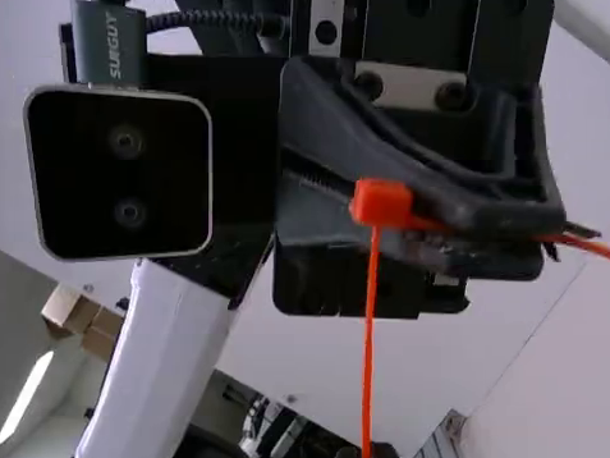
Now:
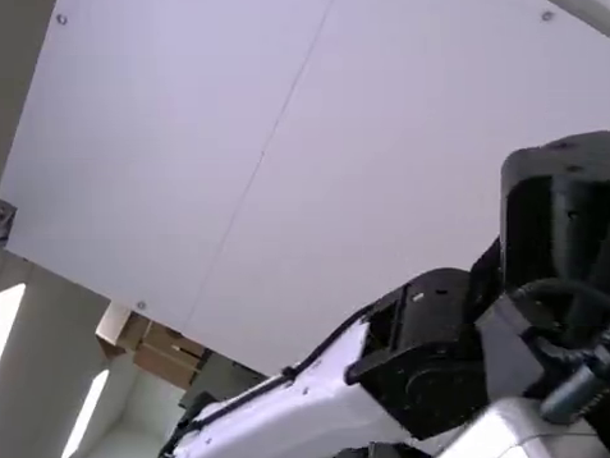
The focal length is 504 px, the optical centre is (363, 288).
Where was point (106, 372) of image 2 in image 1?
[51, 354]
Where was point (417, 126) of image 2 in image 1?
hidden
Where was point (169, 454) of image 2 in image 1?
moved
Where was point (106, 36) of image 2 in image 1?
out of view
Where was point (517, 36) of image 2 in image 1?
hidden
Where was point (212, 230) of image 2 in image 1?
hidden
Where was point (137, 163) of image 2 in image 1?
hidden
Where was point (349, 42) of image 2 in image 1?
hidden
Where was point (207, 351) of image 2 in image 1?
hidden
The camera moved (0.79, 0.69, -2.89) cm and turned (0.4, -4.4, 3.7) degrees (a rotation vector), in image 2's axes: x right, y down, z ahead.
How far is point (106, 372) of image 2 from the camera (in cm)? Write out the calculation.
Match in image 1: (51, 354)
Lens distortion: small
With the camera's turn undone = (51, 354) rotated by (-0.4, 4.4, -3.7) degrees = (107, 373)
Parallax in x = 107 − 106 = 1 px, too small to triangulate
Estimated depth ≈ 486.5 cm
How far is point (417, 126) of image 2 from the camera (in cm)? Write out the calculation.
Match in image 1: hidden, so can't triangulate
Estimated depth ≈ 80.4 cm
